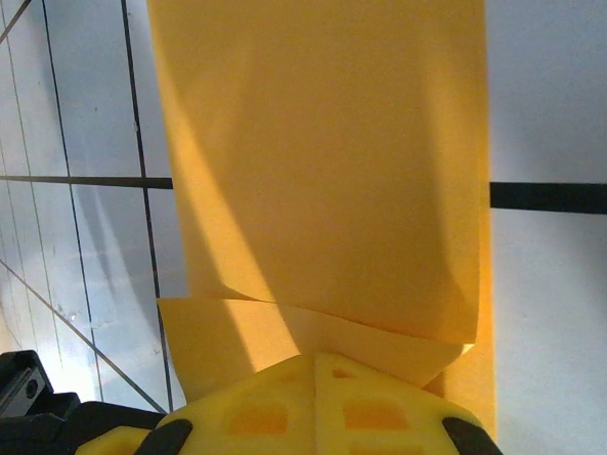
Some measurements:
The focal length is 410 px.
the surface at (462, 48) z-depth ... 6 centimeters
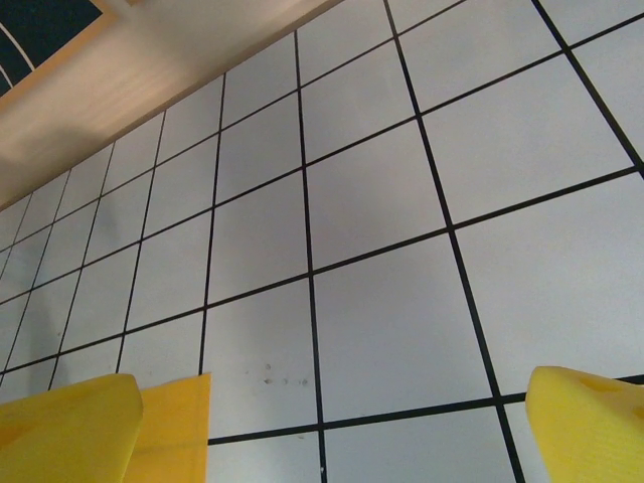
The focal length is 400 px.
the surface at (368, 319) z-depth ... 25 centimeters
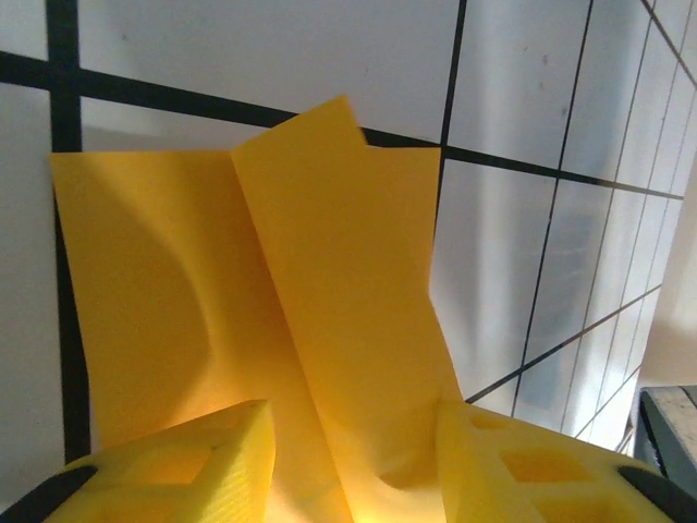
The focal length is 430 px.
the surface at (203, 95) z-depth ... 8 centimeters
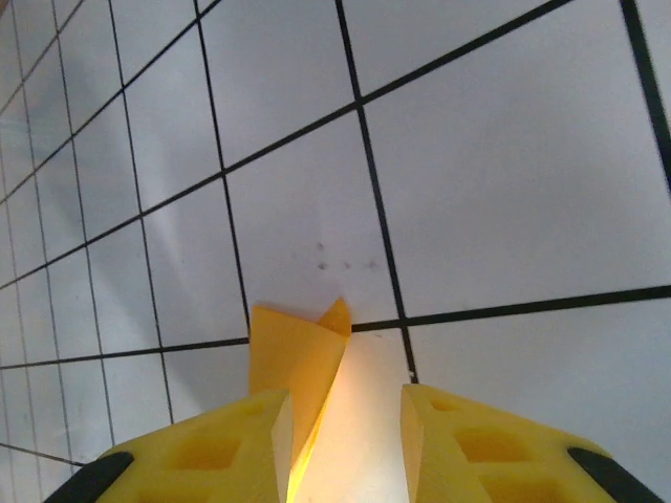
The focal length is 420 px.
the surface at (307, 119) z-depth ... 21 centimeters
